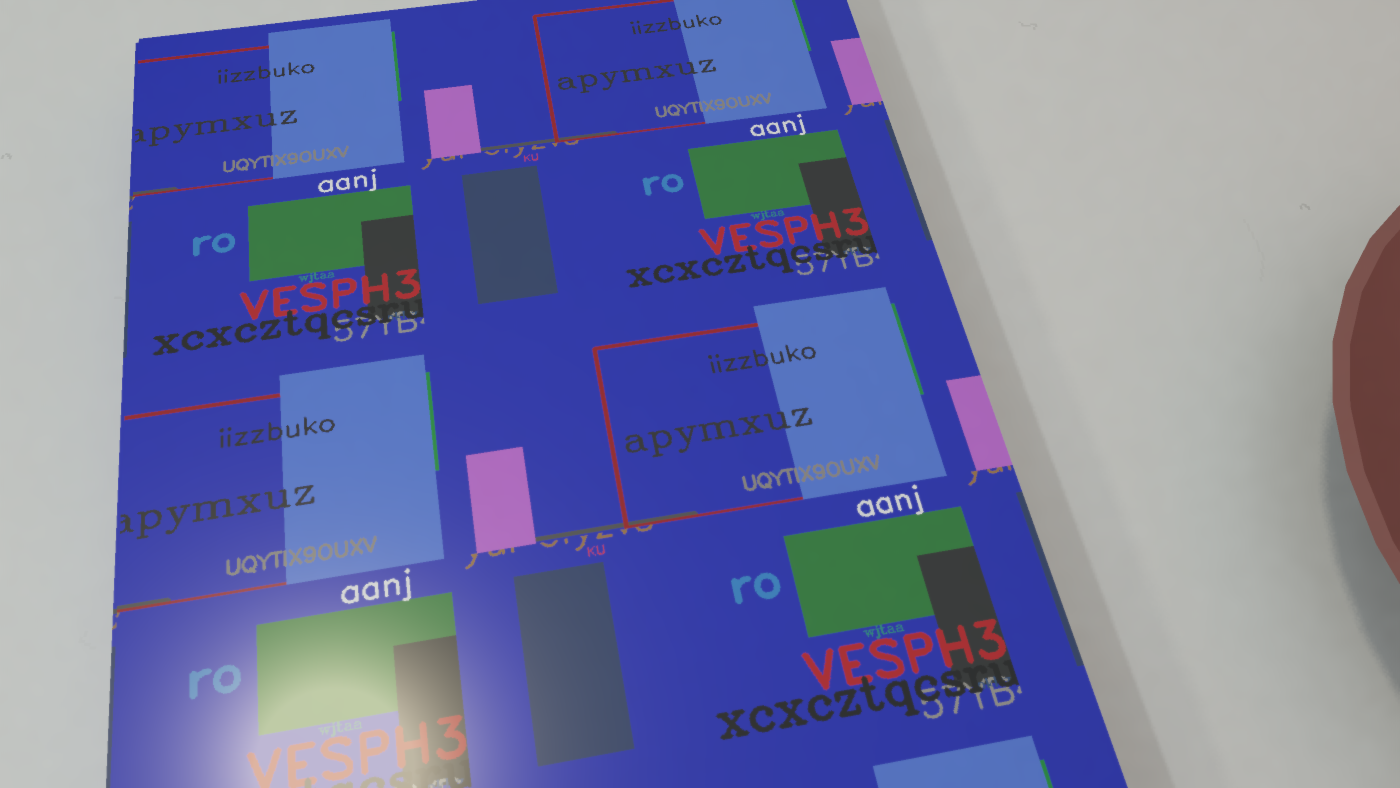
I want to know how far pixel (202,395) is from the camera. Round it. Answer: about 9in
how far between pixel (202,395) and pixel (95,476)
Round it. Answer: about 1in
Find the distance between pixel (469,206) and pixel (503,324). Round it. Answer: about 1in
Give me the depth of pixel (469,206). Round it. Answer: about 10in
How far away does pixel (505,675) sit from the point where this was shot? Round it. Answer: about 8in
How far back from the lens is pixel (95,476)? Round it. Answer: about 9in
Determine the distance from pixel (505,675) to pixel (1124,578). Round it. Answer: about 4in
Find the depth of pixel (770,380). Round it. Answer: about 9in
